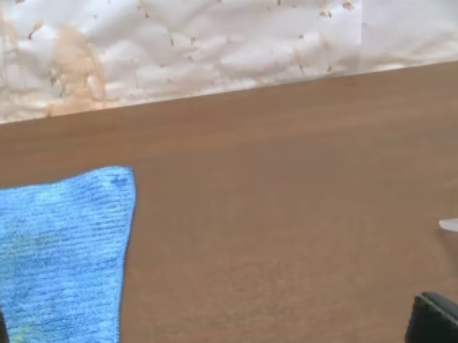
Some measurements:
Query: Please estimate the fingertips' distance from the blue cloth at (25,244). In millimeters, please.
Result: 327
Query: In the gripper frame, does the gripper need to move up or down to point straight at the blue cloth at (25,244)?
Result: down
